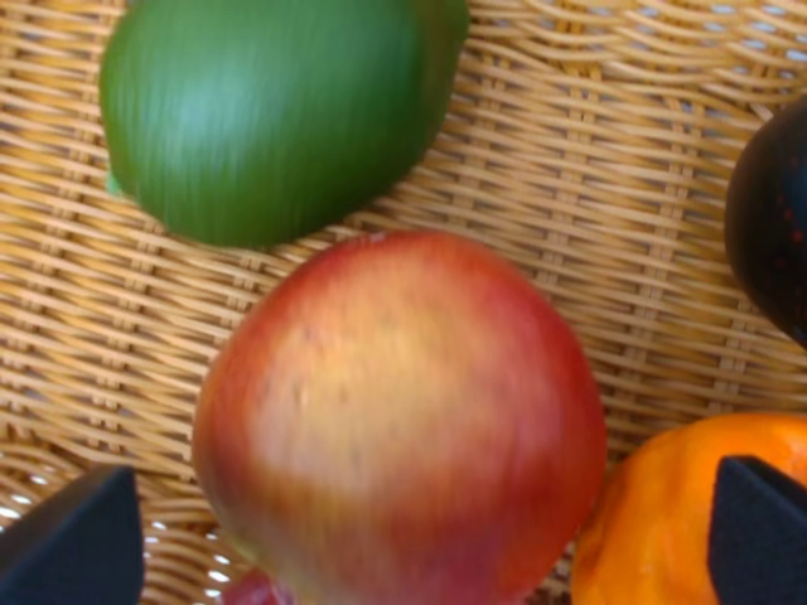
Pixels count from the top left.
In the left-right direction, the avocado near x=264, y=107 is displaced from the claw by 32mm left.
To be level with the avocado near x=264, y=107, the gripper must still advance 56mm.
